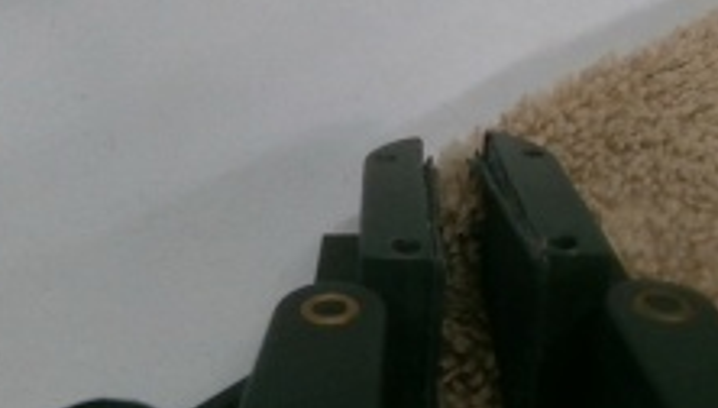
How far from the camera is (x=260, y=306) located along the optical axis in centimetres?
11.0

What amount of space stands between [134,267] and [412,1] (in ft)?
0.224

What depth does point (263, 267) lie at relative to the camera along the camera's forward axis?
0.112 m

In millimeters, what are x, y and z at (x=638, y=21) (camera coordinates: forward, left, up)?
(134, -55, 36)

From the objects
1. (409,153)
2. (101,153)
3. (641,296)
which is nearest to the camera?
(641,296)

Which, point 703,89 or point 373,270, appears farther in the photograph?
point 703,89

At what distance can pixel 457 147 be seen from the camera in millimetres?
116

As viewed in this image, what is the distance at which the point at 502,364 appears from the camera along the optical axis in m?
0.083

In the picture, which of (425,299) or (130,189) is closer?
(425,299)

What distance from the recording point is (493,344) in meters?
0.087

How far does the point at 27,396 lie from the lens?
0.339 feet

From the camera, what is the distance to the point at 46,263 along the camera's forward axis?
109mm

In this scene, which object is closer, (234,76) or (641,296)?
(641,296)

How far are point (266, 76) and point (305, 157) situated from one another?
0.017 metres

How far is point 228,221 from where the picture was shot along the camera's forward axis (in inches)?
4.48

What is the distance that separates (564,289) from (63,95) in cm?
8.9

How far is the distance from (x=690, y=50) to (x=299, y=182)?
0.066 m

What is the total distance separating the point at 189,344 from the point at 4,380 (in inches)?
1.03

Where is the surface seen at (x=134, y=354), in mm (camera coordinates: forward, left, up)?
(106, 33, -22)

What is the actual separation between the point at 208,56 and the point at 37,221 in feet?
0.127

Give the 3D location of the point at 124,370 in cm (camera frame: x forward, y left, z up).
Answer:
(10.6, 3.4, -2.4)

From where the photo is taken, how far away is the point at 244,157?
11.7cm

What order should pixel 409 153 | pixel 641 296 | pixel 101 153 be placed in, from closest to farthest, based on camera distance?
1. pixel 641 296
2. pixel 409 153
3. pixel 101 153
